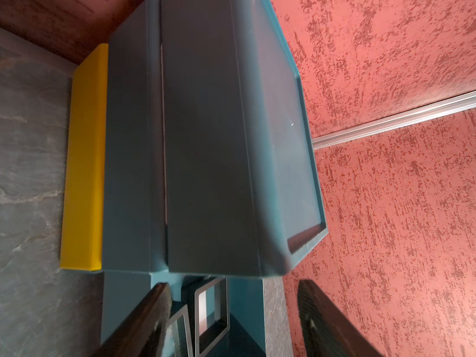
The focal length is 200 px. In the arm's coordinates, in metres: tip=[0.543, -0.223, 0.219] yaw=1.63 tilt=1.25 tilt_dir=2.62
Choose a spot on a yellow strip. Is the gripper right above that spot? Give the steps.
Yellow strip: pixel (81, 246)
Where the gripper would land: (128, 287)
Error right in the image: about -0.007 m
Error up in the image: about 0.028 m
Image right, in the arm's axes = (cos(yaw), sin(yaw)) = (cos(1.63), sin(1.63)) = (-0.059, 0.998)
Image up, in the arm's axes = (-sin(yaw), cos(yaw)) = (-0.998, -0.059)
Move = error right * image right + error up * image up = -0.007 * (-0.059, 0.998) + 0.028 * (-0.998, -0.059) = (-0.028, -0.009) m
Target = tip + move = (0.543, -0.223) + (-0.028, -0.009) = (0.515, -0.232) m
Distance to move = sqrt((-0.028)^2 + (-0.009)^2) = 0.029 m
Lined up (within 0.02 m)? 0.029 >= 0.02, so no
